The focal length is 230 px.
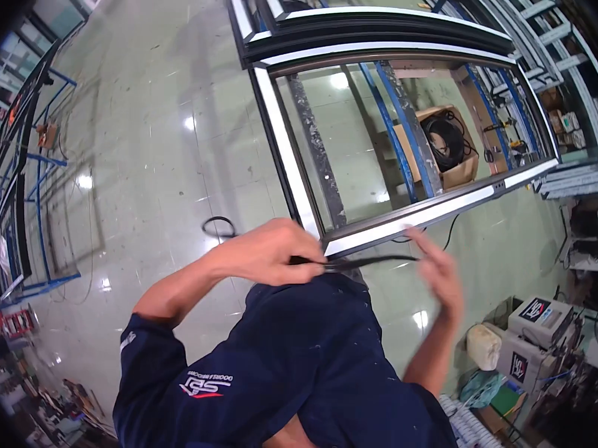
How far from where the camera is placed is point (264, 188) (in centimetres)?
144.9

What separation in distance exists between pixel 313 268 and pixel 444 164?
1.432 m

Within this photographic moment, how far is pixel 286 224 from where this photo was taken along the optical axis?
26.7 cm

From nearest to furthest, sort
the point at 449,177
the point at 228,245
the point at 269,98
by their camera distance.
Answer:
the point at 228,245, the point at 269,98, the point at 449,177

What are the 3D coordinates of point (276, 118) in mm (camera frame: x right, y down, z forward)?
(-64, -286, 577)

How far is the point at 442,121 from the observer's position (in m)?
1.345

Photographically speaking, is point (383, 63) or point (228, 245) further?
point (383, 63)

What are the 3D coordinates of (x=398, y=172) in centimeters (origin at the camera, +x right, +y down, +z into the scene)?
(67.0, -35.3, 143.1)

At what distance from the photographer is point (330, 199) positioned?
0.627 meters

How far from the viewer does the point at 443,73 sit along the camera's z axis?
72.1 cm

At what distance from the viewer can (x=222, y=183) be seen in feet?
4.667

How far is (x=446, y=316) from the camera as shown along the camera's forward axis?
0.326 metres

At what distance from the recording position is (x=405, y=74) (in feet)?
3.348

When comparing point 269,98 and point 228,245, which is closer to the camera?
point 228,245

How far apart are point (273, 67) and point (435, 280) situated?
70.0cm

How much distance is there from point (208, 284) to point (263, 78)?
58.9 centimetres

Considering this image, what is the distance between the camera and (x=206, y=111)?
4.726ft

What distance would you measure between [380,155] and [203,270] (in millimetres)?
1425

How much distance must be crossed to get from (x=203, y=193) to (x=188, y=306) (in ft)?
4.159

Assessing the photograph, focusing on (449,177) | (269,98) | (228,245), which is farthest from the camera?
(449,177)

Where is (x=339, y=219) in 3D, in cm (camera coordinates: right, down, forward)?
(11.2, -1.1, 62.8)

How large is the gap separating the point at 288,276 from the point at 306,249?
38 millimetres
